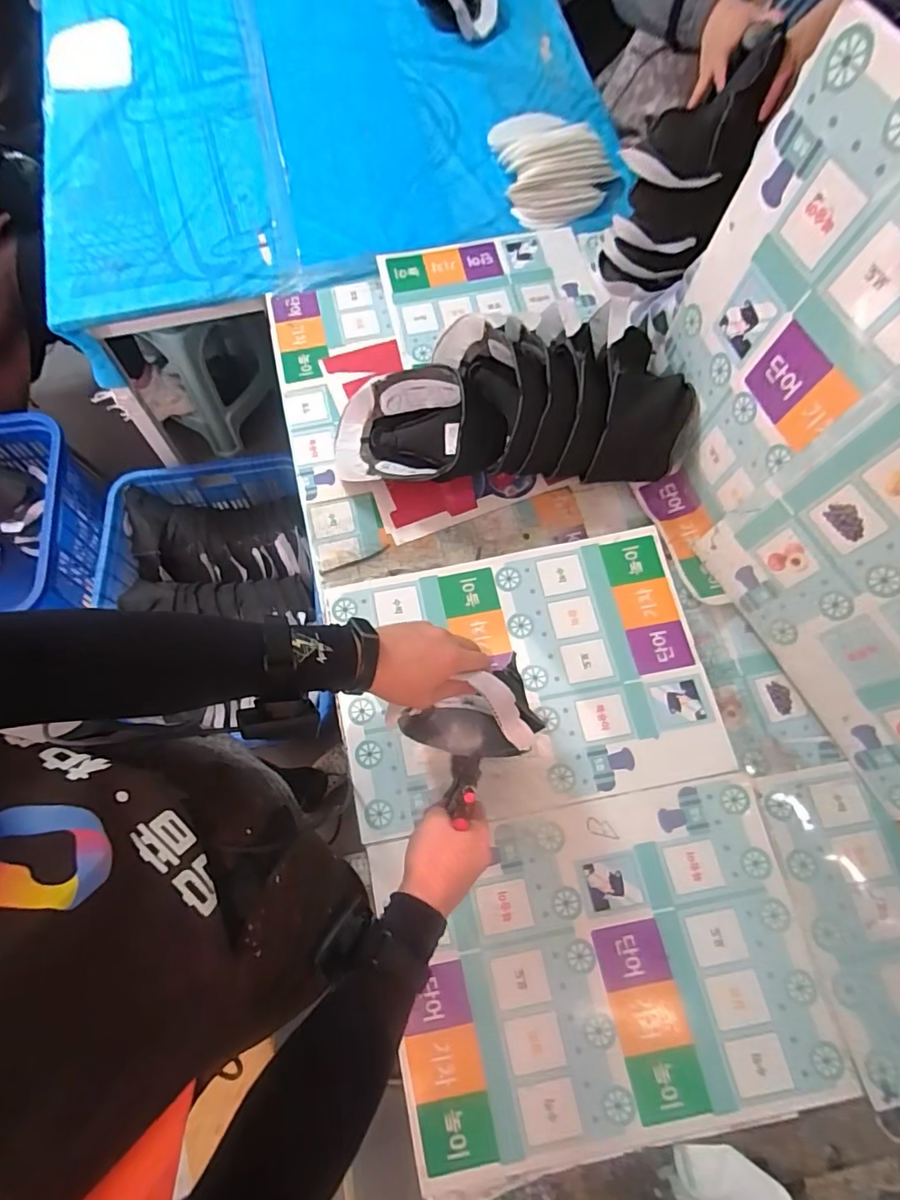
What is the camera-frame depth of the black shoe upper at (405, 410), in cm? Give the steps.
Edge pixels: (340, 419), (464, 419)
Real size parallel to the image plane ~ 19.7 cm
Size in the image = 464 - 340 = 124 px
Focal length ~ 530 px
Depth = focal length * real size / size in the image = 530 * 19.7 / 124 = 84.2 cm
